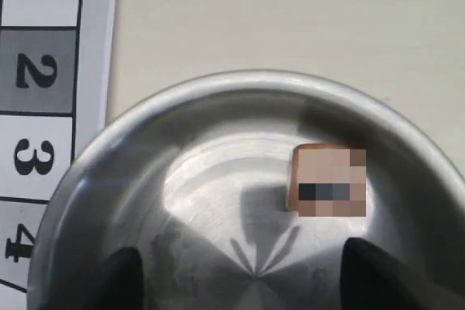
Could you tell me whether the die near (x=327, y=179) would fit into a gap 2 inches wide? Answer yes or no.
Yes
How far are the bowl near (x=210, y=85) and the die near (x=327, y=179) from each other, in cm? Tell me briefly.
The distance of the bowl near (x=210, y=85) from the die near (x=327, y=179) is about 6.0 centimeters.
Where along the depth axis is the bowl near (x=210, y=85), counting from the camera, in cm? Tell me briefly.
The distance between the lens and the bowl near (x=210, y=85) is 15.8 centimeters.
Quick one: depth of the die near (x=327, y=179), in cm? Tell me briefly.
In camera coordinates, the die near (x=327, y=179) has a depth of 16.2 centimeters.
